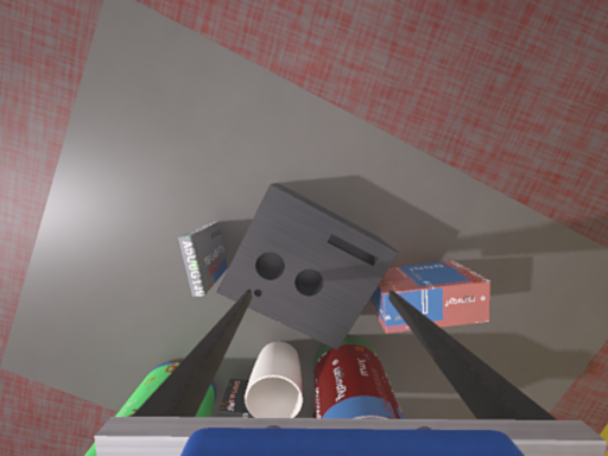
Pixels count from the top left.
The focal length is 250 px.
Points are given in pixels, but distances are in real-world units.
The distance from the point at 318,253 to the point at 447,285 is 10.1cm.
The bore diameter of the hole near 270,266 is 2.2cm.
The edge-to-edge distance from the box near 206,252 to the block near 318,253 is 0.6cm.
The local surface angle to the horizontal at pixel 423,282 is 90°.
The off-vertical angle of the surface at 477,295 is 90°.
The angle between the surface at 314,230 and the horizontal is 0°.
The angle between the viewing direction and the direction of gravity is 11°.
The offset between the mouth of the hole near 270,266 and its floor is 1.5cm.
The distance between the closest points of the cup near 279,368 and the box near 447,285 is 8.5cm.
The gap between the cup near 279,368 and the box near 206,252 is 8.5cm.
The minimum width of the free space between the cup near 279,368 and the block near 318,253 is 4.3cm.
